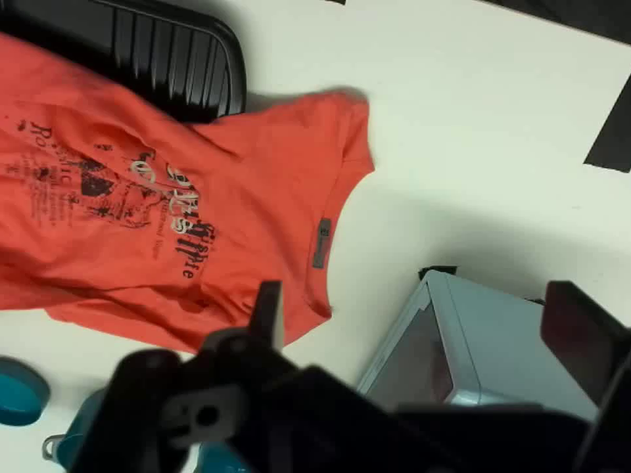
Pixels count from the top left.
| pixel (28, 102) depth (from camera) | 452 mm |
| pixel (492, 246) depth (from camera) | 554 mm |
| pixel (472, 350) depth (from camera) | 429 mm |
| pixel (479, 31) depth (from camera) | 433 mm |
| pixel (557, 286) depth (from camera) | 152 mm |
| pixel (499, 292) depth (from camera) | 540 mm |
